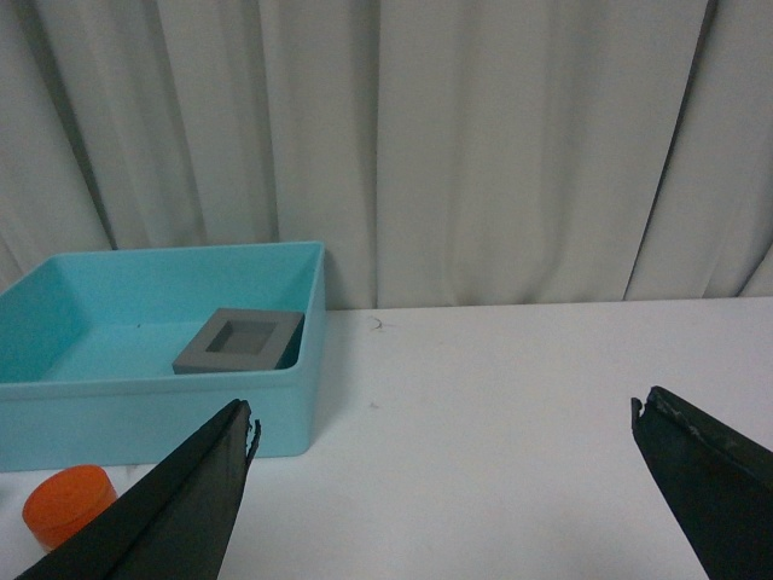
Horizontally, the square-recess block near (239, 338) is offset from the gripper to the left.
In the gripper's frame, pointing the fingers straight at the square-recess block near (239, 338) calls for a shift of 14.8 cm to the left and 19.2 cm down.
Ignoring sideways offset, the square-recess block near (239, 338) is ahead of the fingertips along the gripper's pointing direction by 29.5 cm.
